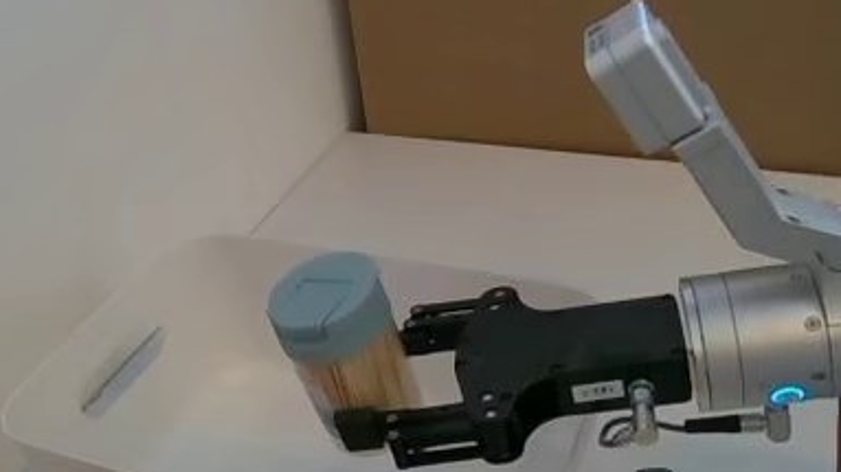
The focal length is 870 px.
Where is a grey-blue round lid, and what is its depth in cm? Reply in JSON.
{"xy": [328, 306], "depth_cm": 36.5}
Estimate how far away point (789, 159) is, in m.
0.801
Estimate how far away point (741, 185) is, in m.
0.316
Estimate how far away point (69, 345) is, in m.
0.505
